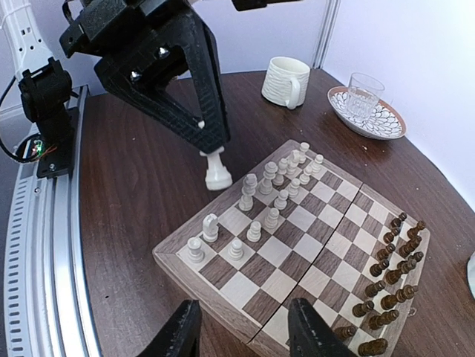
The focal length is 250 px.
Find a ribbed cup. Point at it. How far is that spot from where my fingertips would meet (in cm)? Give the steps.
Where the fingertips would meet: at (245, 311), depth ~ 9.2 cm
Ribbed cup: at (286, 82), depth ~ 49.3 cm
Forward = object depth - fingertip depth = 49.3 - 9.2 = 40.1 cm
Right of the fingertips ~ 9.2 cm
Down from the fingertips ~ -25.0 cm
Total distance = sqrt(forward**2 + right**2 + down**2) = sqrt(40.1**2 + 9.2**2 + (-25.0)**2) = 48.1 cm
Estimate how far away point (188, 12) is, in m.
0.111
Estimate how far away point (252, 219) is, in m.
0.303
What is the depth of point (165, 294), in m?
0.250
